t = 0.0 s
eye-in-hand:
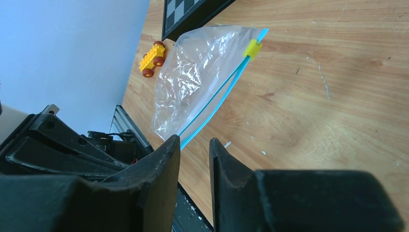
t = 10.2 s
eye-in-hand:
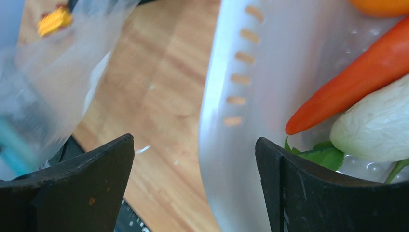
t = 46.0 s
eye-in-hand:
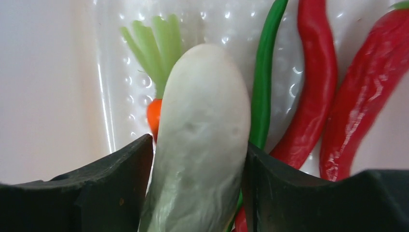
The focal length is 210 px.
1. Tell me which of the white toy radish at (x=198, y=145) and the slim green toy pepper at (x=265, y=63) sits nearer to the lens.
white toy radish
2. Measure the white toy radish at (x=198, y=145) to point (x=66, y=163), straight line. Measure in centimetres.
20.4
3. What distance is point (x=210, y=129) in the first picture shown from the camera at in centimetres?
34.1
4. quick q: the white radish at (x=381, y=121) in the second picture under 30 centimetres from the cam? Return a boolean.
true
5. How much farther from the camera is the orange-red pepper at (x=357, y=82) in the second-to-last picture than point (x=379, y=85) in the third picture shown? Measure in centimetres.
3.6
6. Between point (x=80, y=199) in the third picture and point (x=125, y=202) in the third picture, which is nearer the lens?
point (x=80, y=199) in the third picture
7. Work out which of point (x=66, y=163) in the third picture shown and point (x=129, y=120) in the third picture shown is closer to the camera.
point (x=129, y=120) in the third picture shown
